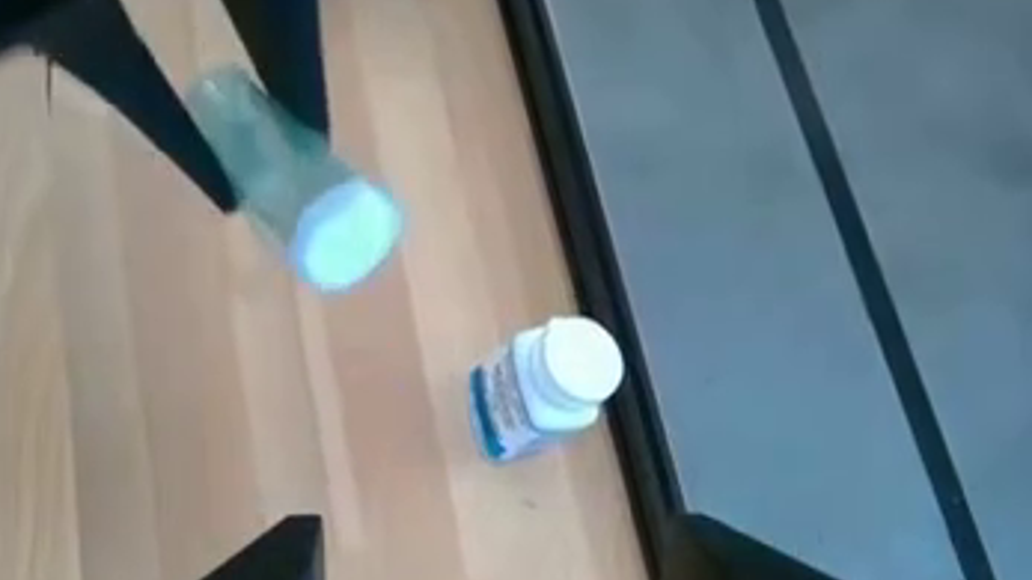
> How wide does the hand have to open to take the white bottle at (548, 382)?
a. 0.050 m b. 0.015 m c. 0.091 m d. 0.027 m
a
> What does the small teal bottle at (328, 218) measure across?
a. 0.046 m b. 0.025 m c. 0.086 m d. 0.161 m
b
> How far from the small teal bottle at (328, 218) is the white bottle at (548, 382)?
a. 0.454 m b. 0.226 m c. 0.056 m d. 0.112 m
b
